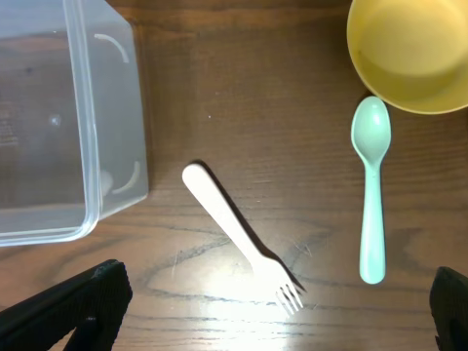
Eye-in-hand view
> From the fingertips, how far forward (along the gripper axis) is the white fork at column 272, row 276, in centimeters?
15.0 cm
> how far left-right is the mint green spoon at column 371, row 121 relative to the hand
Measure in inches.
Right by 3.1 in
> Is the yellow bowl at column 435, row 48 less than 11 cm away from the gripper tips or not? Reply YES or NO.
NO
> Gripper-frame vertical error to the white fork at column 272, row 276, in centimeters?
Down by 13.2 cm
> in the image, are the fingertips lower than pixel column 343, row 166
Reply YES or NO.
YES
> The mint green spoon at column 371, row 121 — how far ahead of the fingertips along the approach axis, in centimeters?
18.7 cm
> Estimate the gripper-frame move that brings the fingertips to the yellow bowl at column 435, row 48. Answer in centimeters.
Right by 13.3 cm, up by 5.8 cm, forward by 21.2 cm
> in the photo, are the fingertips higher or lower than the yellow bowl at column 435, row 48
Lower
